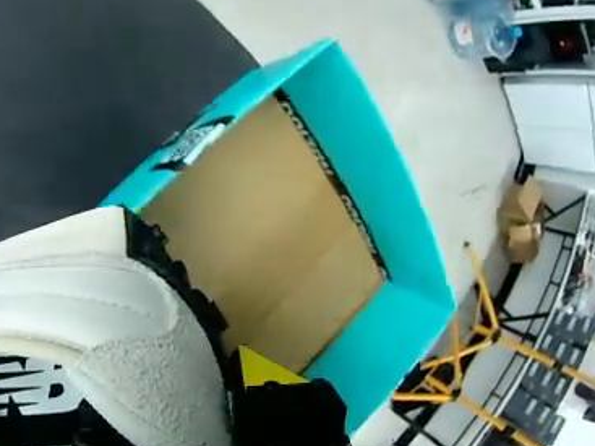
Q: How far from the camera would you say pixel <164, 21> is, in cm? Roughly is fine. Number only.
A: 32
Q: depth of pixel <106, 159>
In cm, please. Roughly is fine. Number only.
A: 31
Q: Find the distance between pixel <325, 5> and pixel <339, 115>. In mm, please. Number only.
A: 1268
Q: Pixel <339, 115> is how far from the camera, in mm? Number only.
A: 342
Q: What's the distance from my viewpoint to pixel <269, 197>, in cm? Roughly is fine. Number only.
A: 42
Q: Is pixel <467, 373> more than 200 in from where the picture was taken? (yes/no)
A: no
